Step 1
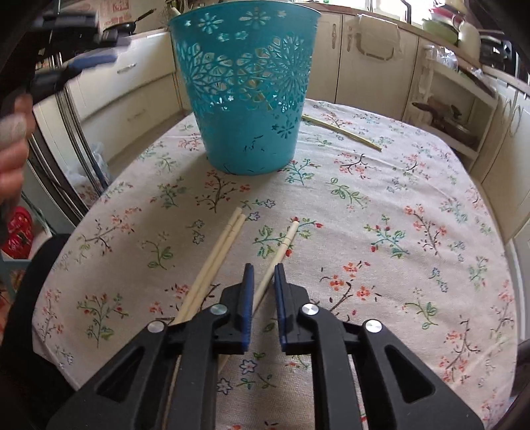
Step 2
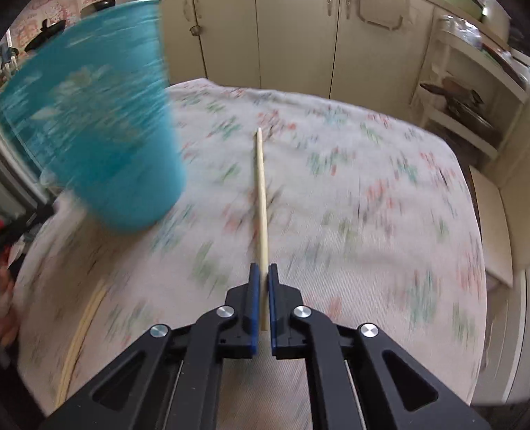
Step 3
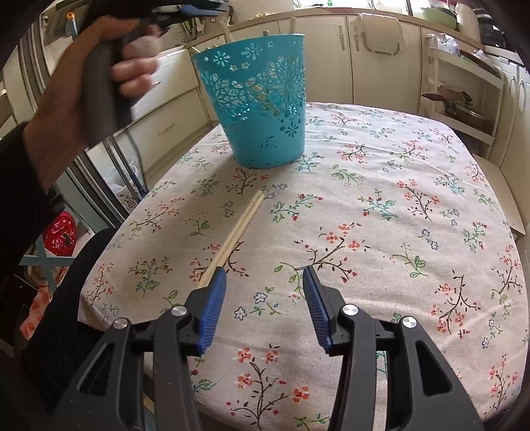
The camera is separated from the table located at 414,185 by 18.2 cm.
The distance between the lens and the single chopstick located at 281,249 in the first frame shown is 14.2 cm.
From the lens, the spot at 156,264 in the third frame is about 17.7 cm away.
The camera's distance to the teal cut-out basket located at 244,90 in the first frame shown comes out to 12.4 cm.
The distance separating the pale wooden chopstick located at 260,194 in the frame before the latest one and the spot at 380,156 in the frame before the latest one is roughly 13.3 cm.
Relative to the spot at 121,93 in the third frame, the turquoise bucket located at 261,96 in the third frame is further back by 8.0 cm.
